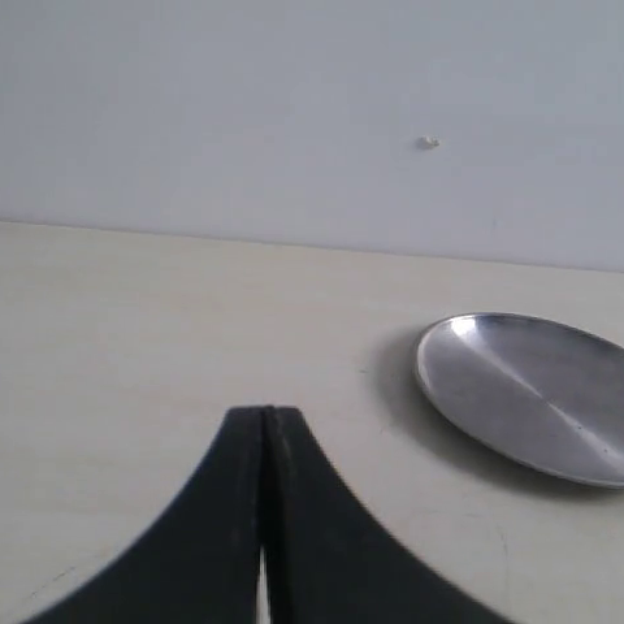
Locate a plate with one point.
(555, 397)
